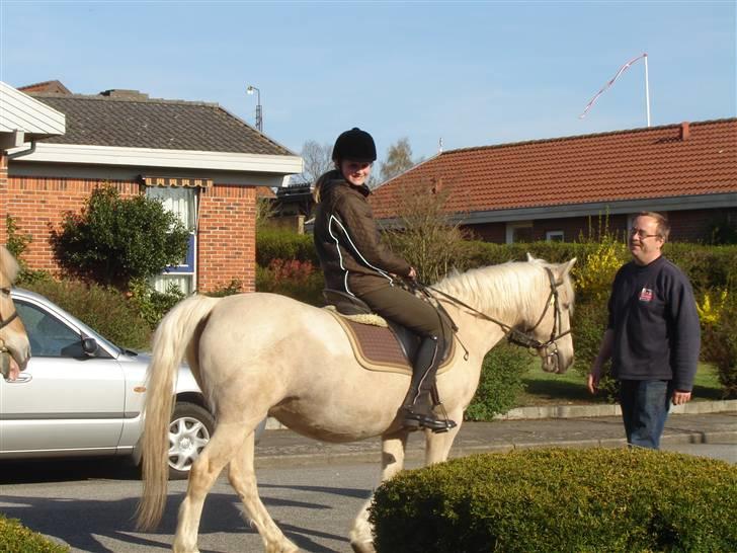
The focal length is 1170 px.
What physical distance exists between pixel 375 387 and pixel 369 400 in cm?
9

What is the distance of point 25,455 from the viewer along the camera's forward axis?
10773 millimetres

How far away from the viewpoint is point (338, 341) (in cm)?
726

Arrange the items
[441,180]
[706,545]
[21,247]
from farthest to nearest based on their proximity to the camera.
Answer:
[441,180] > [21,247] > [706,545]

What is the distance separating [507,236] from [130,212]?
1663cm

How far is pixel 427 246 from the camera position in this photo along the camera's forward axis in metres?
25.1

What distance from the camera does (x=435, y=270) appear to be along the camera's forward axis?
82.2ft

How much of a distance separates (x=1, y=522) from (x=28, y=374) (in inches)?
241

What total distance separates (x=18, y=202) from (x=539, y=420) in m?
11.2

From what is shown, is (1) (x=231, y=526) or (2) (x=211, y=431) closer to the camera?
(1) (x=231, y=526)

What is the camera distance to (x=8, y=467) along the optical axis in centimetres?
1249

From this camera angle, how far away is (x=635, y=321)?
24.5 ft

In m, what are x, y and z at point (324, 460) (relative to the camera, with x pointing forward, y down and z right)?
(12.99, 2.04, -0.49)

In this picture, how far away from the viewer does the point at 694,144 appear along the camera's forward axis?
35500 mm

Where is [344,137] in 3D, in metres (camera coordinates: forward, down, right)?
(7.54, -0.90, -0.15)

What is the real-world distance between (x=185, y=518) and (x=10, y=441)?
4302 mm

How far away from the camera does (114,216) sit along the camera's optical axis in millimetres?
22453

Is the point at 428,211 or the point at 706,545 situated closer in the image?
the point at 706,545

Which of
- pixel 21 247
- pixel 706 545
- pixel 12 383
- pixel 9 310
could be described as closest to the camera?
pixel 706 545

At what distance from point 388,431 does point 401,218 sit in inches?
796

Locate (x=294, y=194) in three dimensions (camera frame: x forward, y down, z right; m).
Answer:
(55.44, -3.87, -3.53)

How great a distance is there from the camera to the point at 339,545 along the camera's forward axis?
8.02 meters
